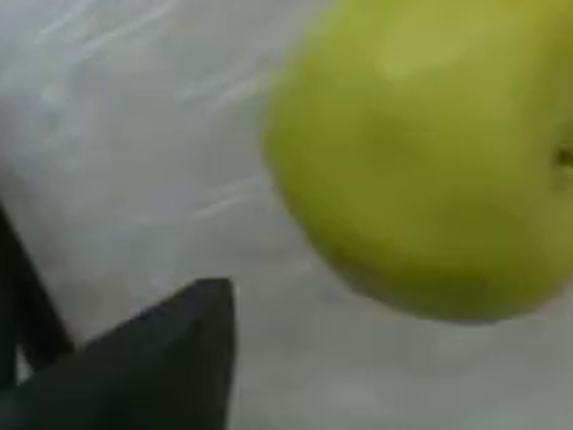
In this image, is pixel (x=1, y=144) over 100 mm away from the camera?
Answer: Yes
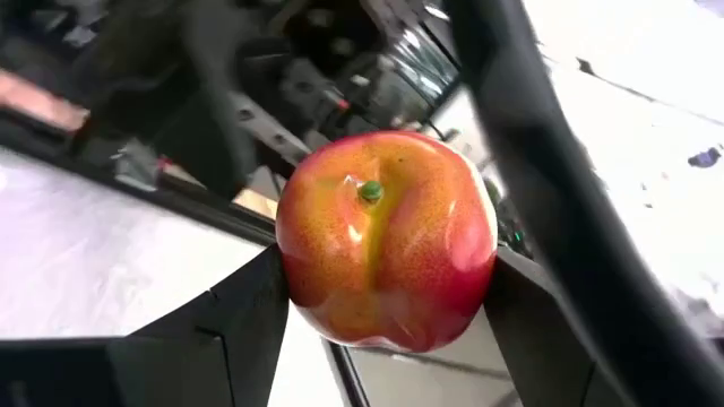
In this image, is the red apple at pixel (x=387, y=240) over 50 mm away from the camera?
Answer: Yes
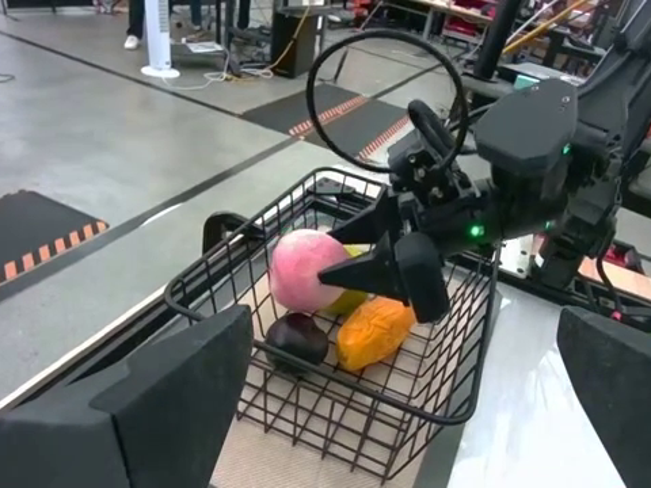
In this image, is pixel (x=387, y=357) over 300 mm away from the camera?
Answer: Yes
